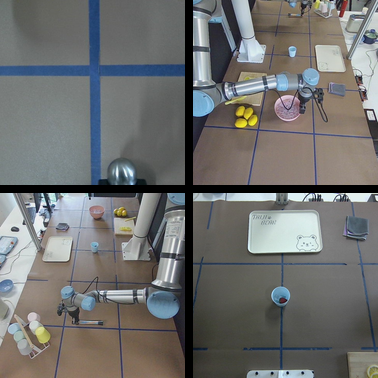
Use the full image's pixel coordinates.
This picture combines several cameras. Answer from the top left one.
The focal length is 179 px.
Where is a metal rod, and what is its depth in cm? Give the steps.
Location: (122, 173)
Endpoints: (107, 171), (135, 171)
Apparent size = 135 - 107 = 28 px
Real size ≈ 2.4 cm
Depth = focal length * real size / apparent size = 179 * 2.4 / 28 = 15.3 cm
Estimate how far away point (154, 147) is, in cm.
16.1
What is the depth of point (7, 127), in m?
0.189
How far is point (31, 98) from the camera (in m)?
0.179
